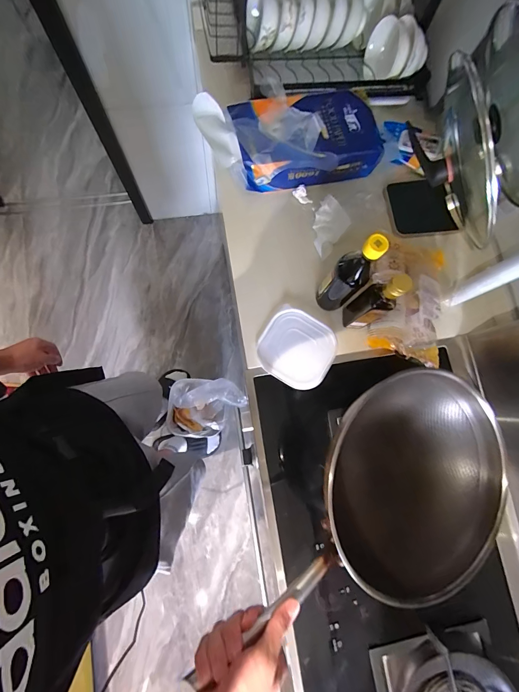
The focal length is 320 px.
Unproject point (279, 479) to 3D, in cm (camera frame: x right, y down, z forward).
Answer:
(5.2, 35.5, 83.7)

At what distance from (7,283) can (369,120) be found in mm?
1748

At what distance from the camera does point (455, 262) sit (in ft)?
2.562

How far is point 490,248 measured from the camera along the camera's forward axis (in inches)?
28.15

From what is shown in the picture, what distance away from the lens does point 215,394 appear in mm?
1114

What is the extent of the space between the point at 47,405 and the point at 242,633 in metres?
0.373

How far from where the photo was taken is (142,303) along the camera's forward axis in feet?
5.023

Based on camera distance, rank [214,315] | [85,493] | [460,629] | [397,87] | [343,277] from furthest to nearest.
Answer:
[214,315]
[397,87]
[460,629]
[343,277]
[85,493]

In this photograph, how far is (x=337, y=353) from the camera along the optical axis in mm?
688

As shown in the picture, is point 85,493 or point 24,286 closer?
point 85,493

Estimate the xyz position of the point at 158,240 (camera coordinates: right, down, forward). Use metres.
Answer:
(-0.529, -0.554, 1.652)

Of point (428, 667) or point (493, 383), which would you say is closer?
point (428, 667)

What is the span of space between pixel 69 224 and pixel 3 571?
1.826m

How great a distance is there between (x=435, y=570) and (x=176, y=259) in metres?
1.534

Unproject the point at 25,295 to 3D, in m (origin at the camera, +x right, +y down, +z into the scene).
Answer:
(-1.157, -0.252, 1.562)

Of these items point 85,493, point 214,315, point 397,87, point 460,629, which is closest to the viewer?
point 85,493

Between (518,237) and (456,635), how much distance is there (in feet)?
2.637

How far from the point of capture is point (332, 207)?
26.56 inches

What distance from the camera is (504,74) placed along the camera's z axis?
1.824ft

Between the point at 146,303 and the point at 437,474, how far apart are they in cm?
137.1

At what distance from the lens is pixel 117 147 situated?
1322mm

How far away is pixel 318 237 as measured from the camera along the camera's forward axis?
0.713m

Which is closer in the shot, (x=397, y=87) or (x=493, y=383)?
(x=397, y=87)
